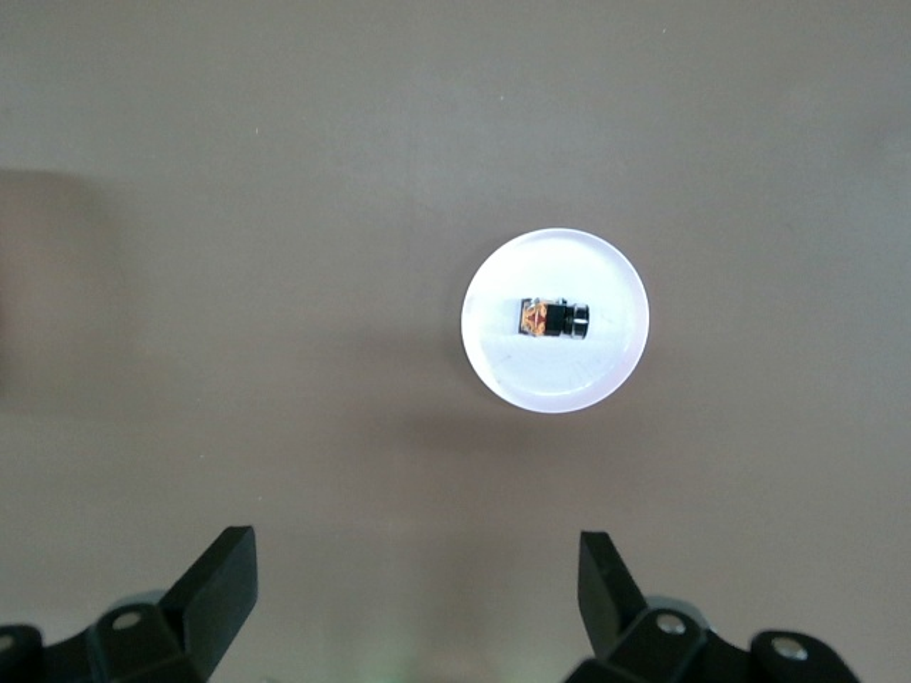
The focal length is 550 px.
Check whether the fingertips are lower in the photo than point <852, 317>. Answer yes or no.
Yes.

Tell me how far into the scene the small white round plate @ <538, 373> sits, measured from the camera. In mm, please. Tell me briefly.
The small white round plate @ <538, 373> lies at roughly 573 millimeters from the camera.

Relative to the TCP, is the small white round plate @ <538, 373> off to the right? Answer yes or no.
yes

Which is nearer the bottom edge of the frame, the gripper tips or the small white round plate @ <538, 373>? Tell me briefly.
The gripper tips are closer to the bottom edge than the small white round plate @ <538, 373>.

